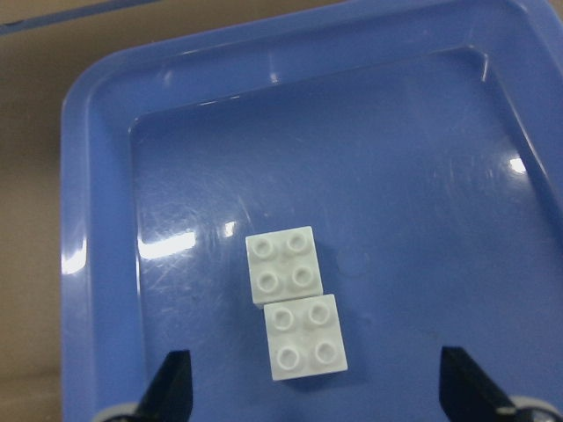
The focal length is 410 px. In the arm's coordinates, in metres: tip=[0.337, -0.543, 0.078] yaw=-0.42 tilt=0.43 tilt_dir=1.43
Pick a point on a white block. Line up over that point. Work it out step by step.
White block: pixel (305, 346)
Going straight down, the gripper lands at: (320, 353)
Offset right in the picture ≈ -0.008 m
Offset up in the picture ≈ 0.003 m
Picture right, in the arm's axes = (cos(yaw), sin(yaw)) = (cos(-0.42), sin(-0.42)) = (0.913, -0.408)
Picture up, in the arm's axes = (-sin(yaw), cos(yaw)) = (0.408, 0.913)
Move = offset right × picture right + offset up × picture up = -0.008 × (0.913, -0.408) + 0.003 × (0.408, 0.913) = (-0.006, 0.006) m
Target = tip + move = (0.337, -0.543) + (-0.006, 0.006) = (0.331, -0.537) m
Length of the move = √((-0.006)² + 0.006²) = 0.008 m
Already lined up (within 0.02 m)? 0.008 < 0.02, so yes
